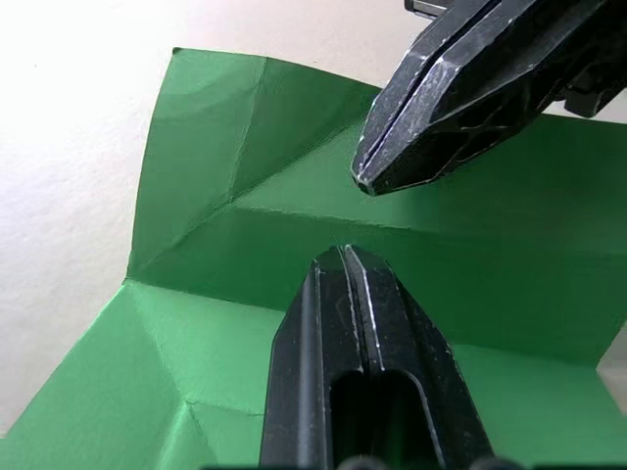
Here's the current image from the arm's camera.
Are the camera and the point at (x=108, y=409) separated by more than 16 centimetres? Write 1 for yes and 0 for no.
0
Say how far the spot @ (x=217, y=156) is from the point at (x=205, y=127). Tell me briefly.
Close to 0.9 centimetres.
Please tell me the depth of the spot @ (x=217, y=156) as seen from the camera. Tell me briefly.
About 11.3 centimetres from the camera.
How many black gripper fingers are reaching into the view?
There are two black gripper fingers.
Is the point at (x=185, y=211) less than 24 centimetres away from where the picture was taken? Write 1 for yes and 0 for no.
1
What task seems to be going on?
The gripper seems to be handling or folding a creased green sheet.
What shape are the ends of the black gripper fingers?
Tapered to a blunt point
